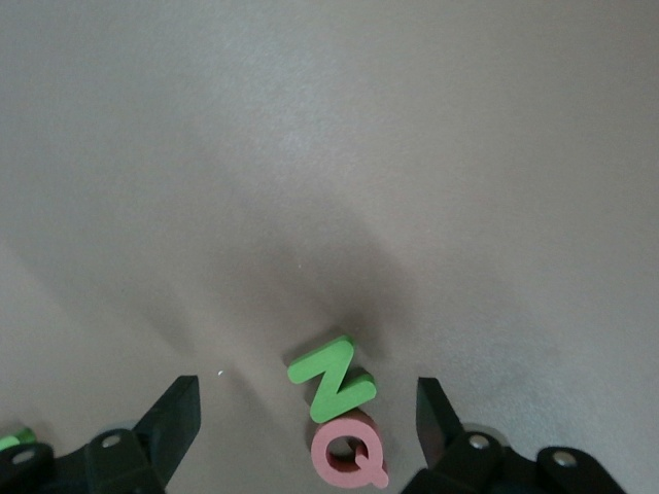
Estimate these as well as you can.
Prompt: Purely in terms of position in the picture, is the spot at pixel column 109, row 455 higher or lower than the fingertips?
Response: lower

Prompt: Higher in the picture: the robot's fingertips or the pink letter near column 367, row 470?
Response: the robot's fingertips

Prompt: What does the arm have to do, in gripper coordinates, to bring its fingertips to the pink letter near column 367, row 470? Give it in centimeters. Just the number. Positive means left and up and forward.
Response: (-2.6, -3.7, 1.0)

